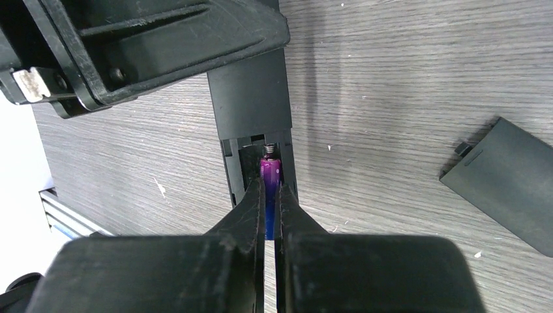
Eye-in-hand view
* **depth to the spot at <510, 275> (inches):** 5.4
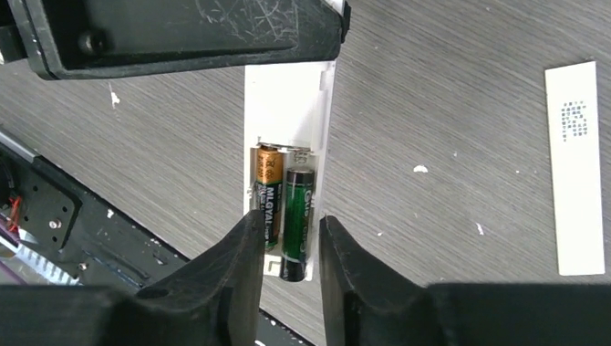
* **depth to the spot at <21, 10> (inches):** 4.0
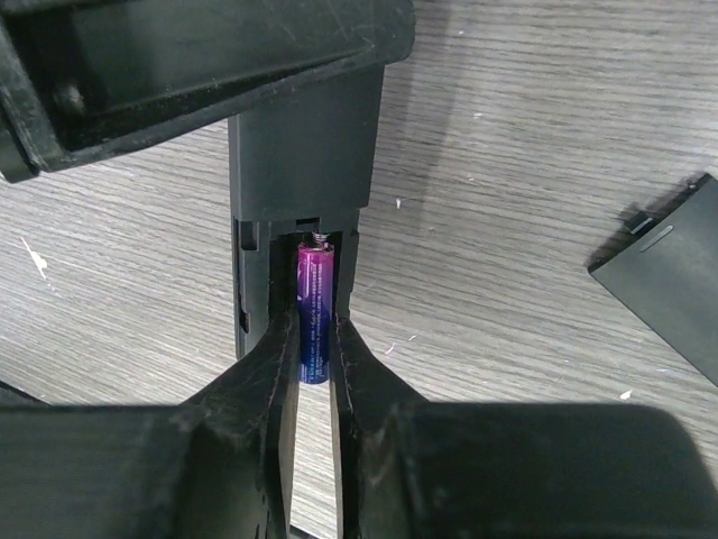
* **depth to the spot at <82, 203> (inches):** 8.5
